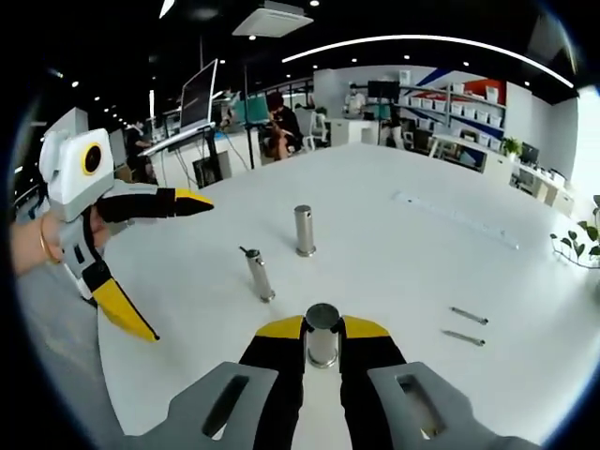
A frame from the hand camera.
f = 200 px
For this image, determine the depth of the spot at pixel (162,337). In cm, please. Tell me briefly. It's roughly 14.1 cm from the lens.
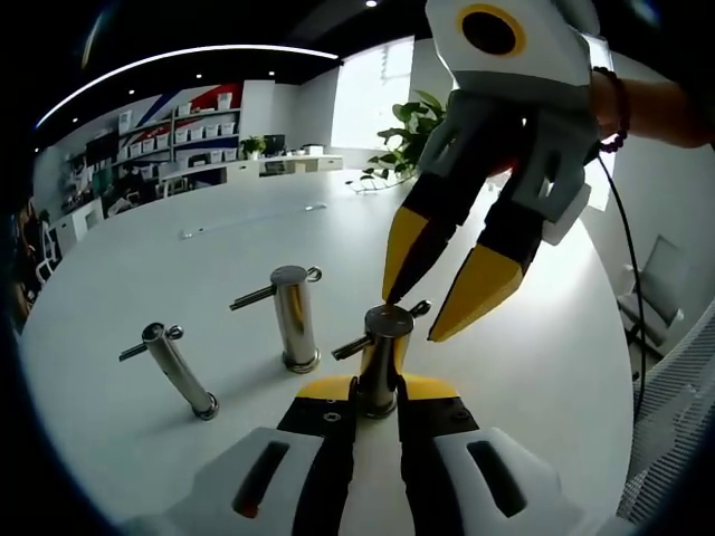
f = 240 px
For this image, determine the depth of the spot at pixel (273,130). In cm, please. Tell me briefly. It's roughly 413.5 cm from the lens.
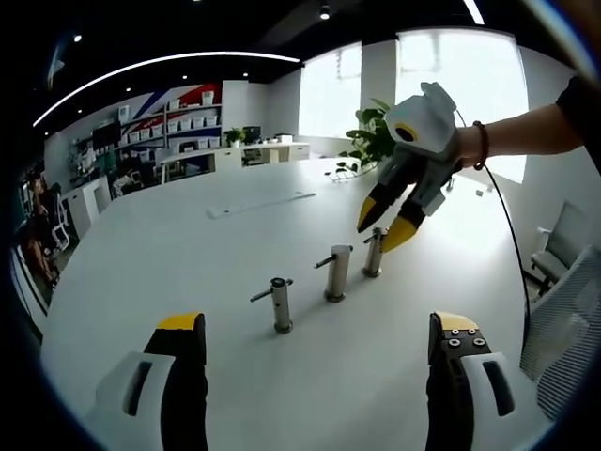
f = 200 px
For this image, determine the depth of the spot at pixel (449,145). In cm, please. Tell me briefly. It's roughly 15.7 cm from the lens.
